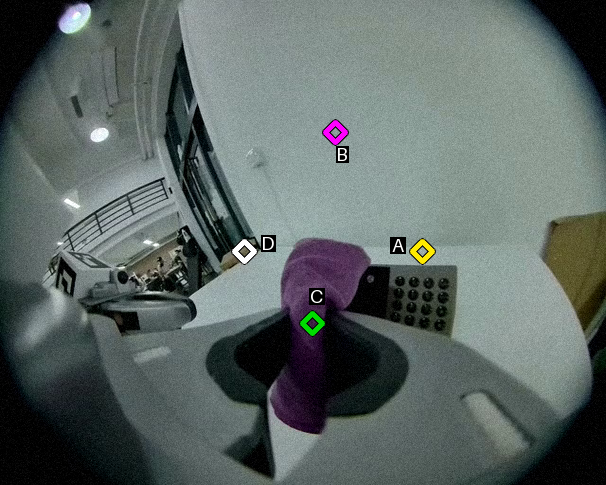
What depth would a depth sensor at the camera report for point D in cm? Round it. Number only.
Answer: 100
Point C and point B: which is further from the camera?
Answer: point B
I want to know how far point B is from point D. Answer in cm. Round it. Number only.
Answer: 92
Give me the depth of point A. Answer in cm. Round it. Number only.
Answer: 29
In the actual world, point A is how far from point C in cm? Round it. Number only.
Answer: 34
